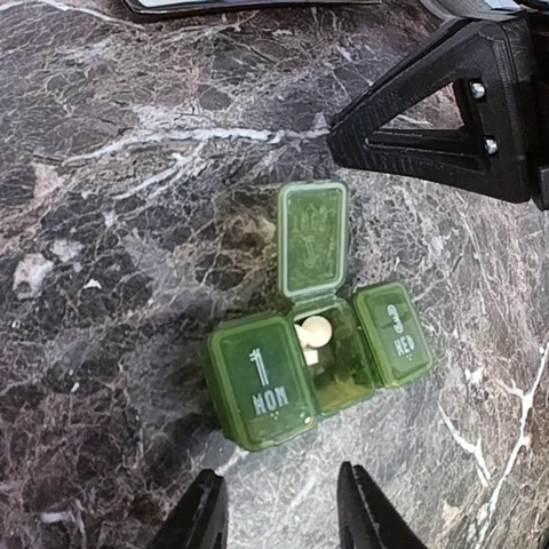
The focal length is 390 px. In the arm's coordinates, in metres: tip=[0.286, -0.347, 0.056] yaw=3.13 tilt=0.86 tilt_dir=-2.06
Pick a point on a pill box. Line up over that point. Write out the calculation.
Pill box: pixel (260, 388)
Where the gripper would land: (225, 462)
Offset right in the image ≈ 0.003 m
Offset up in the image ≈ 0.027 m
Image right, in the arm's axes = (cos(yaw), sin(yaw)) = (cos(3.13), sin(3.13)) = (-1.000, 0.012)
Image up, in the arm's axes = (-sin(yaw), cos(yaw)) = (-0.012, -1.000)
Move = offset right * image right + offset up * image up = 0.003 * (-1.000, 0.012) + 0.027 * (-0.012, -1.000) = (-0.003, -0.027) m
New position = tip + move = (0.286, -0.347) + (-0.003, -0.027) = (0.283, -0.374) m
Length of the move = sqrt((-0.003)^2 + (-0.027)^2) = 0.027 m
Lined up before moving (within 0.02 m)? 0.027 >= 0.02, so no
